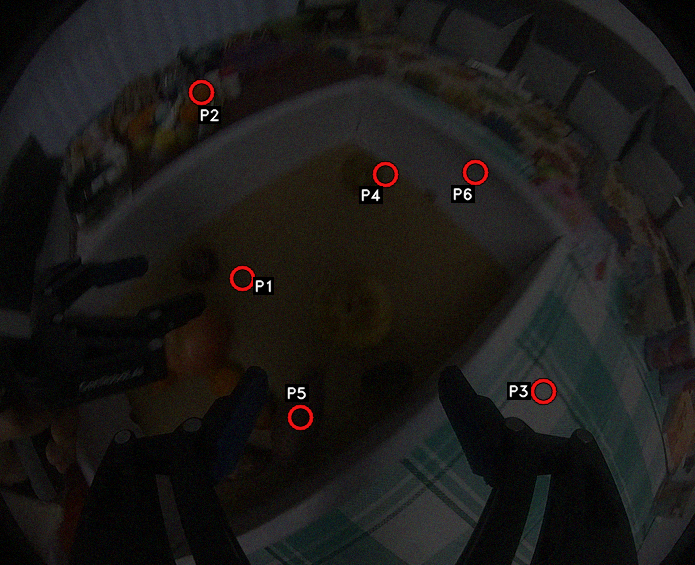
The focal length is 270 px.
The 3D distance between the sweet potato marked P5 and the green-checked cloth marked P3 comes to 25.5 cm.
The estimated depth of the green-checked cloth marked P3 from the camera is 22.6 cm.
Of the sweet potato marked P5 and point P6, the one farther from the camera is point P6.
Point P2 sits 40.0 cm from the camera.
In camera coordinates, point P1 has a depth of 25.9 cm.
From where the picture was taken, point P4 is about 31.2 cm away.
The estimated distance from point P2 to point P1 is 52.3 cm.
